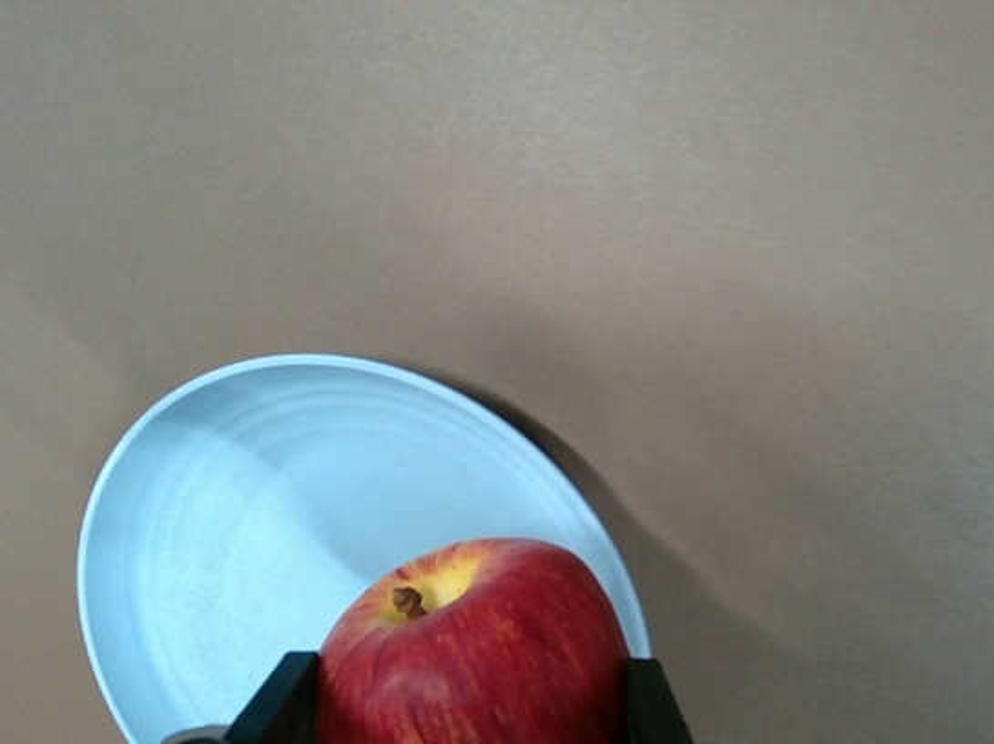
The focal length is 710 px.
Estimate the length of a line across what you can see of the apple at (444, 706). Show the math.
True size: about 6.0 cm
Endpoints: (318, 706), (622, 706)
Size in the image = 622 - 318 = 304 px
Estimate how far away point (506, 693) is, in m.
0.125
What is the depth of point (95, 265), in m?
0.242
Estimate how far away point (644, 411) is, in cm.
20.9
